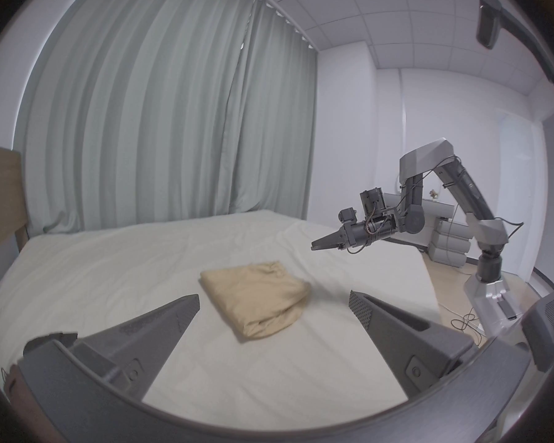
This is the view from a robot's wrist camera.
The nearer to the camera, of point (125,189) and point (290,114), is point (125,189).
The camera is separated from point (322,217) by 7.4 feet.
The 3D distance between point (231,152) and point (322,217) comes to 5.0 feet.
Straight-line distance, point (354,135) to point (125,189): 8.0 feet.
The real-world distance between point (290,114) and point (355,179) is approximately 3.8 feet.
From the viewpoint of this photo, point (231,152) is 4.0 feet away.
